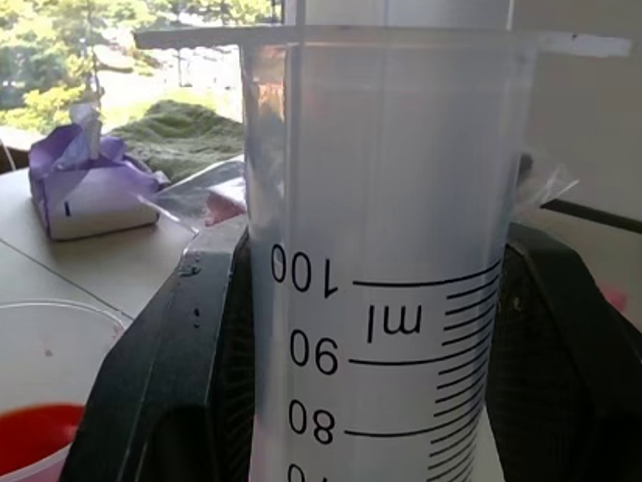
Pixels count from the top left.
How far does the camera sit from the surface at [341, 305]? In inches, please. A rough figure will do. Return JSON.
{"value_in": 3}
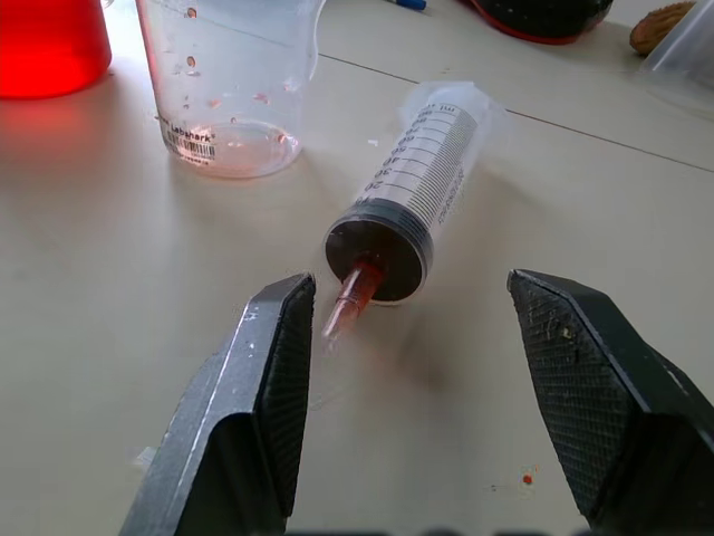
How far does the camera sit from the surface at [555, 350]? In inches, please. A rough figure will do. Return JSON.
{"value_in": 3}
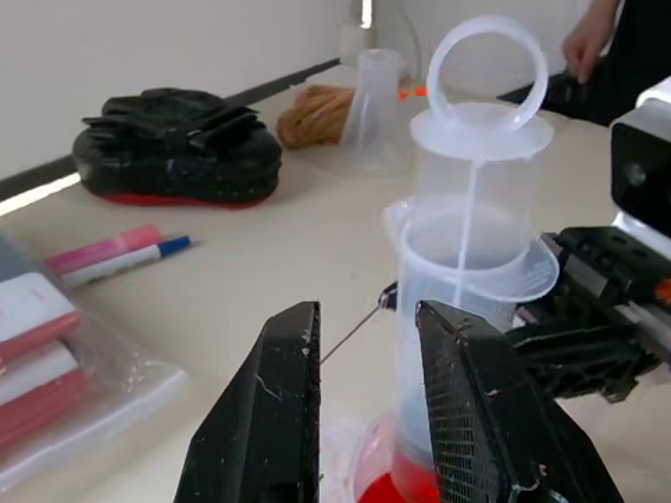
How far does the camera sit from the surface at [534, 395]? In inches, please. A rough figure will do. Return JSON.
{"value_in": 3}
